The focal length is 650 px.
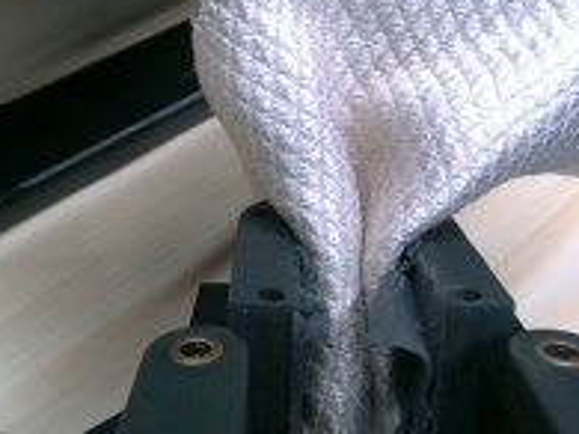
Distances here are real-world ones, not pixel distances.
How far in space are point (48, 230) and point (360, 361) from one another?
0.118 meters

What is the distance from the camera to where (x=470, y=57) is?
0.086 meters

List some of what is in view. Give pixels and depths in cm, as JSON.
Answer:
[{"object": "white cloth", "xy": [429, 87], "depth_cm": 8.6}]

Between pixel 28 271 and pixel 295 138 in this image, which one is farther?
pixel 28 271

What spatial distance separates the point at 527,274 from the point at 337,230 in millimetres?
126

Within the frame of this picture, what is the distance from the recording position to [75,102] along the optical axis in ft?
0.618

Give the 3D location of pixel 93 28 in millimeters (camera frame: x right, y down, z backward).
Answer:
(-65, -62, -213)

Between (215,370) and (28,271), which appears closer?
(215,370)

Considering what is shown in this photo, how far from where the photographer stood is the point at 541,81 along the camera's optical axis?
8.8cm

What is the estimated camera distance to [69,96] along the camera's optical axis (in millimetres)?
189

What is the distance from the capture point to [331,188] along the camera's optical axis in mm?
86

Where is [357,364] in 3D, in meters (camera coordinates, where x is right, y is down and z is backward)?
(0.009, 0.020, -0.086)

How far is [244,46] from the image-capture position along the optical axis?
79mm

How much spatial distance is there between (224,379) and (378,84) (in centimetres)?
4.4

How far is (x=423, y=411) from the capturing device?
0.256ft

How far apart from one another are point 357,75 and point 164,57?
130mm

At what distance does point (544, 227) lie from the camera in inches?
8.00
